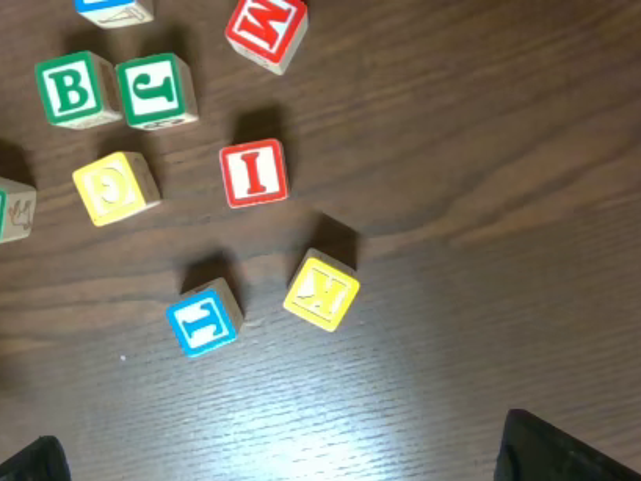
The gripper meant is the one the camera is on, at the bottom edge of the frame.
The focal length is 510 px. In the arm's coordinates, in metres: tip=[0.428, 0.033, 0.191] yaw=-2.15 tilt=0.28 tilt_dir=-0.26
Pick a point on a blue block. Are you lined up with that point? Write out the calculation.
Blue block: pixel (201, 321)
Where the gripper would land: (299, 295)
Gap right in the image ~ -0.052 m
Gap up in the image ~ -0.016 m
Image right, in the arm's axes = (cos(yaw), sin(yaw)) = (cos(-2.15), sin(-2.15)) = (-0.547, -0.837)
Image up, in the arm's axes = (-sin(yaw), cos(yaw)) = (0.837, -0.547)
Move = gap right * image right + gap up * image up = -0.052 * (-0.547, -0.837) + (-0.016) * (0.837, -0.547) = (0.015, 0.052) m
New position = tip + move = (0.428, 0.033) + (0.015, 0.052) = (0.443, 0.085) m
Distance to move = sqrt(0.015**2 + 0.052**2) = 0.054 m
Lined up (within 0.02 m)? 0.054 >= 0.02, so no
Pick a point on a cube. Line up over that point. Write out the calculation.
Cube: pixel (155, 77)
Where the gripper would land: (299, 295)
Gap right in the image ~ -0.070 m
Gap up in the image ~ 0.107 m
Image right, in the arm's axes = (cos(yaw), sin(yaw)) = (cos(-2.15), sin(-2.15)) = (-0.547, -0.837)
Image up, in the arm's axes = (-sin(yaw), cos(yaw)) = (0.837, -0.547)
Move = gap right * image right + gap up * image up = -0.070 * (-0.547, -0.837) + 0.107 * (0.837, -0.547) = (0.128, 0.000) m
New position = tip + move = (0.428, 0.033) + (0.128, 0.000) = (0.556, 0.033) m
Distance to move = sqrt(0.128**2 + 0.000**2) = 0.128 m
Lined up already (within 0.02 m)? 0.128 >= 0.02, so no
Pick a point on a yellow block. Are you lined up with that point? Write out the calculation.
Yellow block: pixel (118, 188)
Where the gripper would land: (299, 295)
Gap right in the image ~ -0.093 m
Gap up in the image ~ 0.054 m
Image right, in the arm's axes = (cos(yaw), sin(yaw)) = (cos(-2.15), sin(-2.15)) = (-0.547, -0.837)
Image up, in the arm's axes = (-sin(yaw), cos(yaw)) = (0.837, -0.547)
Move = gap right * image right + gap up * image up = -0.093 * (-0.547, -0.837) + 0.054 * (0.837, -0.547) = (0.096, 0.048) m
New position = tip + move = (0.428, 0.033) + (0.096, 0.048) = (0.524, 0.081) m
Distance to move = sqrt(0.096**2 + 0.048**2) = 0.107 m
Lined up (within 0.02 m)? 0.107 >= 0.02, so no
